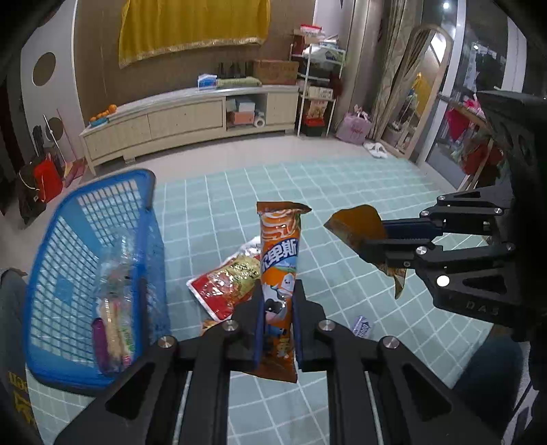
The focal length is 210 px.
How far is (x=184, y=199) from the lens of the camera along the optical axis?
0.371 metres

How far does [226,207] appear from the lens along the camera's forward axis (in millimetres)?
365

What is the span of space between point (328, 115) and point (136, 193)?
1688 millimetres

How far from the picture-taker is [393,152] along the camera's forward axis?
162.4 centimetres

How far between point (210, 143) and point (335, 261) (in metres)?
1.393

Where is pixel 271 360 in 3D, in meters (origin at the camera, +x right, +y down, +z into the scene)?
(-0.002, 0.063, 0.087)

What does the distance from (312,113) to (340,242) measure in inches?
58.22

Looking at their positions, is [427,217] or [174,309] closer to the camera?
[427,217]

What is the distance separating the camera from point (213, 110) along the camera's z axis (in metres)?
1.214

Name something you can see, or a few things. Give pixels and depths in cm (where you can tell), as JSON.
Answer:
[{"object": "teal checked mat", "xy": [342, 185], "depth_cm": 44.7}, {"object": "red packet", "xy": [222, 288], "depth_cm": 24.7}, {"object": "long cream cabinet", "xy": [185, 120], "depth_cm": 117.9}, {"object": "blue basket", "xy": [51, 274]}, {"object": "long orange snack packet", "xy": [279, 246], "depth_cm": 10.3}]

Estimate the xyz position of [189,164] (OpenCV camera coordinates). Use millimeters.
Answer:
(-547, -405, 1192)

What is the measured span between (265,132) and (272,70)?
1.715 ft

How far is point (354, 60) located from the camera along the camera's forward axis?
1.181m

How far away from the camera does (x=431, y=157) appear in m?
1.383

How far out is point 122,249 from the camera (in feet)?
0.724

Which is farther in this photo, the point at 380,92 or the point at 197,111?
the point at 380,92

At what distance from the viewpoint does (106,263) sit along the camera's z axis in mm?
217

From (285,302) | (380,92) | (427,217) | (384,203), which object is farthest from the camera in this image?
(380,92)
